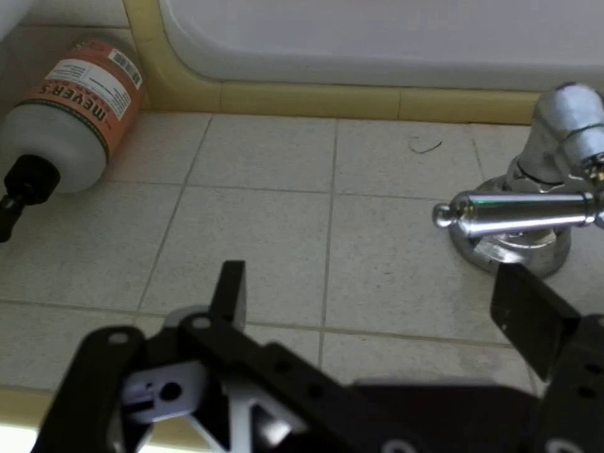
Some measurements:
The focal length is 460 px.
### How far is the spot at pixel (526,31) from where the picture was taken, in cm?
around 38.0 centimetres

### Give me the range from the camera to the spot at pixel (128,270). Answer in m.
around 0.286 metres

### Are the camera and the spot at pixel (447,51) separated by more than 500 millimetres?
no

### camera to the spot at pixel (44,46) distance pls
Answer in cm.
around 36.5 centimetres

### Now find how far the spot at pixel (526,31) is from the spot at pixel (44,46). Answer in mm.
around 389 millimetres

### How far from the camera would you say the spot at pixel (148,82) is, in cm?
around 38.3 centimetres

